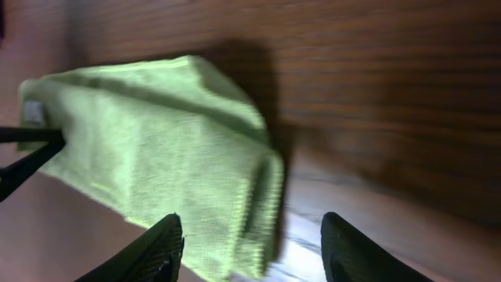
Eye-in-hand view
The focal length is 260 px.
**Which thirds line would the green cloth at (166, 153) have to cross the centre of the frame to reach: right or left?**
right

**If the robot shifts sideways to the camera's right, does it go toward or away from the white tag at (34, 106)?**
away from

